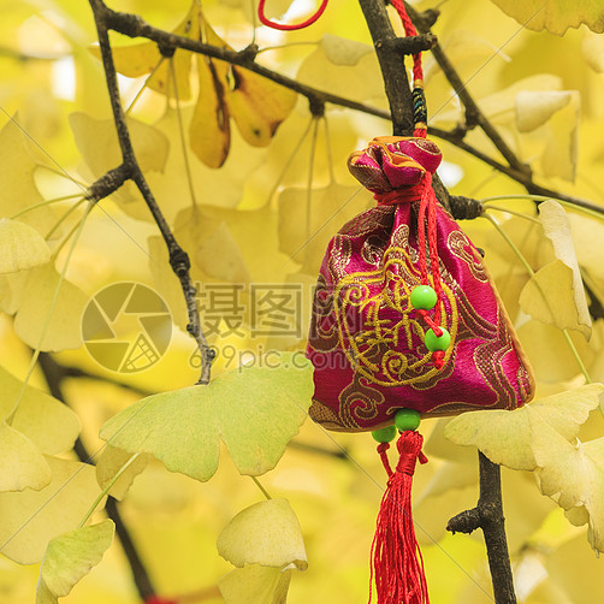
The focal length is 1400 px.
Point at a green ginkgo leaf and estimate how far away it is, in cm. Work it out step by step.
Position in the image: (217, 420)
Opposite edges: (105, 440), (308, 402)
Apparent span = √((308 − 105)² + (440 − 402)²) = 207 px
Real span ≈ 5.7 cm
Distance = focal length × real span ÷ apparent span = 1400 × 5.7 ÷ 207 = 38.6 cm
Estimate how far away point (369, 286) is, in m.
0.409
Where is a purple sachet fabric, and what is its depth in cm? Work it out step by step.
Position in the image: (386, 319)
Opposite edges: (383, 137), (424, 414)
Apparent span = √((424 − 383)² + (414 − 137)²) = 280 px
Real span ≈ 8.2 cm
Distance = focal length × real span ÷ apparent span = 1400 × 8.2 ÷ 280 = 41.0 cm
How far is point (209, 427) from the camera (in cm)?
38.1
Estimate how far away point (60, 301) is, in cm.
47.8
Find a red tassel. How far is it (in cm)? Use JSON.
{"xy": [401, 584], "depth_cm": 41.2}
